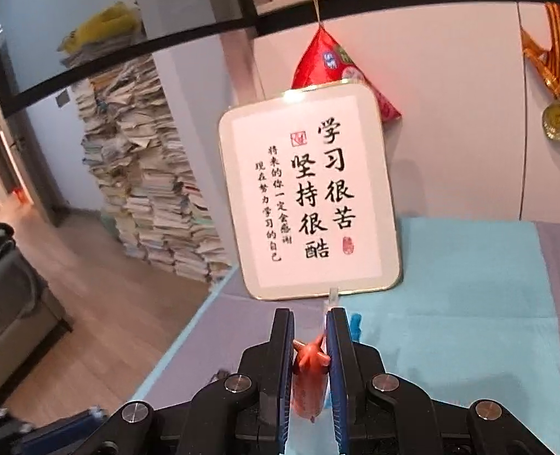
Query: Which is nearer in depth, the orange carrot-shaped pen at x=310, y=382 or the spot at pixel x=48, y=366? Tell me briefly.
Result: Pretty sure it's the orange carrot-shaped pen at x=310, y=382.
Query: Roughly how far is the spot at pixel x=48, y=366 from the orange carrot-shaped pen at x=310, y=382 in the actual scene? Report lengths in centimetres. No need to be exact. Tell me briefly.
Result: Approximately 160 centimeters.
Query: From where this photo was taken, how far away is the spot at pixel x=277, y=100? Report lengths in centimetres. No need to be exact. Tell me briefly.
Result: I'd say 38 centimeters.
Query: Depth reading at the table at x=476, y=350? Report lengths in centimetres. No need to be exact. Tell me briefly.
Result: Close to 27 centimeters.
Query: What's the depth of the spot at pixel x=86, y=325 in this frame? Report lengths in centimetres. No need to be exact. Tell me briefly.
Result: It's about 135 centimeters away.
